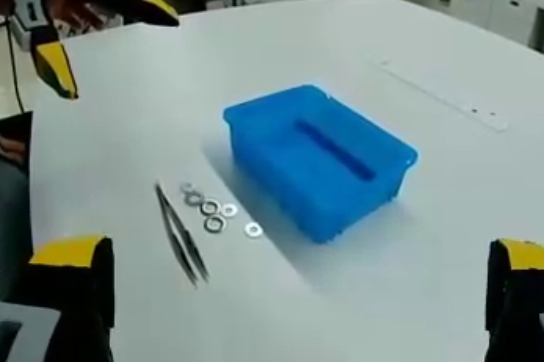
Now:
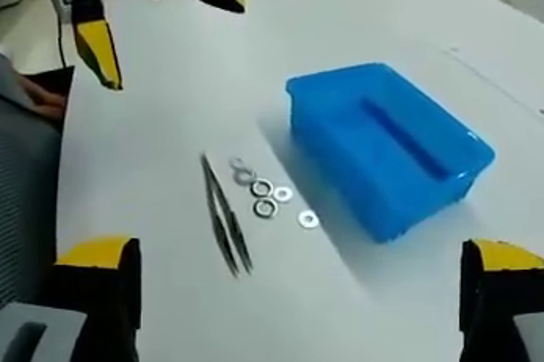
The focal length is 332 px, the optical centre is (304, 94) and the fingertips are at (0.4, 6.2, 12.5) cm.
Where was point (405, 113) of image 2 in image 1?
[336, 128]
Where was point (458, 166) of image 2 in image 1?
[386, 170]
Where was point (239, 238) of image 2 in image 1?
[194, 252]
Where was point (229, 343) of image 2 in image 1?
[195, 343]
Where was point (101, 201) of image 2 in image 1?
[68, 222]
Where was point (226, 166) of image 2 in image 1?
[177, 192]
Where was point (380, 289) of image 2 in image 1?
[323, 285]
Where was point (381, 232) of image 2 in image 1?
[320, 234]
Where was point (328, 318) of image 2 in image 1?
[279, 313]
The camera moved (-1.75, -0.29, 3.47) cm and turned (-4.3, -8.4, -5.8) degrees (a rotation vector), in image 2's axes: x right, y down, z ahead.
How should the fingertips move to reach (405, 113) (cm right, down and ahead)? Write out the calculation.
In image 1: (336, 128)
Lens distortion: too large to triangulate
Depth by eye ≈ 33.3 cm
Right of the camera ≈ 10.5 cm
Down from the camera ≈ 2.0 cm
From the fingertips = (right, down, depth) − fingertips = (10.5, 2.0, 33.3) − (0.4, 6.2, 12.5) = (10.1, -4.2, 20.8) cm
Would closing now pinch that exact spot? no
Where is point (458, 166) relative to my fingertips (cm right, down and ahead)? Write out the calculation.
In image 1: (386, 170)
Lens distortion: too large to triangulate
Depth by eye ≈ 27.6 cm
Right of the camera ≈ 14.1 cm
Down from the camera ≈ 6.7 cm
From the fingertips = (right, down, depth) − fingertips = (14.1, 6.7, 27.6) − (0.4, 6.2, 12.5) = (13.7, 0.5, 15.1) cm
Would closing now pinch that exact spot? no
